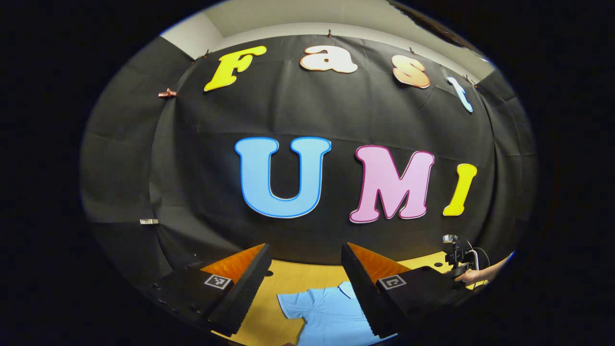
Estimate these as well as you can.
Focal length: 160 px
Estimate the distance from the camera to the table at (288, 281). 48.9 cm
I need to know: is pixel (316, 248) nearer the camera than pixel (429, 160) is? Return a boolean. False
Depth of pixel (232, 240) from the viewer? 59.4 cm
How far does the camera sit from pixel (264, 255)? 11.7 cm
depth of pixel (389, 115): 44.4 cm
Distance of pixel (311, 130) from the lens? 47.0 cm
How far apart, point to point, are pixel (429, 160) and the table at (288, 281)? 77.2 cm
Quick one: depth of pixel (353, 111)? 45.5 cm
